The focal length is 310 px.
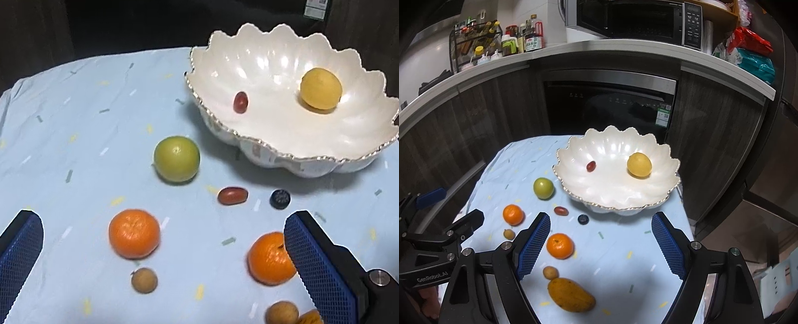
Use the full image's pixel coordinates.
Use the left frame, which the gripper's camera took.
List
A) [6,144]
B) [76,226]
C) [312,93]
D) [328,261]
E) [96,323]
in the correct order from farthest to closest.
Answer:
[312,93], [6,144], [76,226], [96,323], [328,261]

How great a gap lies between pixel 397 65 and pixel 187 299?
64.6cm

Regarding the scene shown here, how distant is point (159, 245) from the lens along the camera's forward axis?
28.3 cm

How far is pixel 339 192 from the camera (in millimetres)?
331

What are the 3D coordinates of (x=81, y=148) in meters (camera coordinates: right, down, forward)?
(-0.141, -0.014, 0.350)

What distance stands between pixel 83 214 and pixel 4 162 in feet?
0.424

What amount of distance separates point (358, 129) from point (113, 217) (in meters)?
0.327

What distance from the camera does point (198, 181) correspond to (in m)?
0.334

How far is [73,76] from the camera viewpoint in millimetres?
443

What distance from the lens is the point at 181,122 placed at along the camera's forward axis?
392mm

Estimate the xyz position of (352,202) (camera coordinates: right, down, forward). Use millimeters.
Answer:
(175, 50, 322)

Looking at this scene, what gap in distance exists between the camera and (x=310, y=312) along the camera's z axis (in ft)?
0.733

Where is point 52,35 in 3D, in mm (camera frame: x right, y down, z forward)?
(-369, -315, 667)

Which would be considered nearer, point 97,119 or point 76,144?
point 76,144

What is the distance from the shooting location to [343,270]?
8.0 centimetres

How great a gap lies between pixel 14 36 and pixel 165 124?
17.25 inches

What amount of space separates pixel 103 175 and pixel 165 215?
0.085m

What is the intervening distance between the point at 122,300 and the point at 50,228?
10.3 centimetres

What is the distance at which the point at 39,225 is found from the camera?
10.0 centimetres

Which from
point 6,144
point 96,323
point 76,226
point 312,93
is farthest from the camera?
point 312,93

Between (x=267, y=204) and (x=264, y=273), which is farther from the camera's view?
(x=267, y=204)

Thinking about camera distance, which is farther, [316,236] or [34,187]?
[34,187]

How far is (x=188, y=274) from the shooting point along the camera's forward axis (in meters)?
0.265
